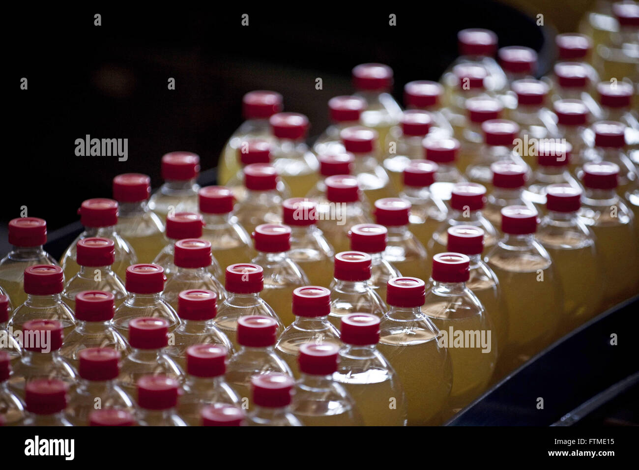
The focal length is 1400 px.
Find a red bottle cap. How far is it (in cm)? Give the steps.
Position in the image: (110, 417)
Opposite edges: (89, 417), (134, 419)
Size in pixels = √((134 - 89)² + (419 - 417)²) = 45 px
Actual size ≈ 3.6 cm
Distance = focal length · actual size / size in pixels = 1400 · 3.6 / 45 = 112.0 cm
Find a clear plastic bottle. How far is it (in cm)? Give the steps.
Position in the image: (525, 287)
Opposite edges: (519, 206), (530, 357)
Size in pixels = √((530 - 519)² + (357 - 206)²) = 151 px
Actual size ≈ 16.3 cm
Distance = focal length · actual size / size in pixels = 1400 · 16.3 / 151 = 151.1 cm
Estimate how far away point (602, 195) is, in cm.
167.4
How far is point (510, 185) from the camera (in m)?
1.611
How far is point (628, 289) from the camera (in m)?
1.663
